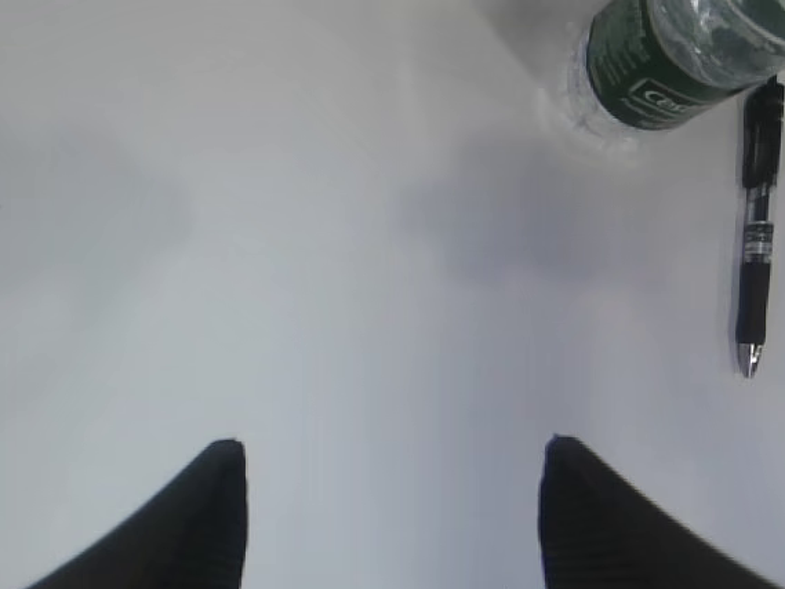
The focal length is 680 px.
How far apart are the jaw tips and the bottle? 203 mm
How far apart are the jaw tips and the pen? 299 mm
